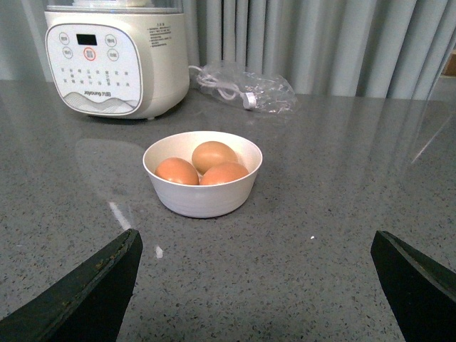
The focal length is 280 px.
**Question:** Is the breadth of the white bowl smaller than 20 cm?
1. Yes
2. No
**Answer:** 1.

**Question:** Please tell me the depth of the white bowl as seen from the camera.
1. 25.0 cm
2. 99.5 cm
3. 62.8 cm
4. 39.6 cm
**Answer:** 1.

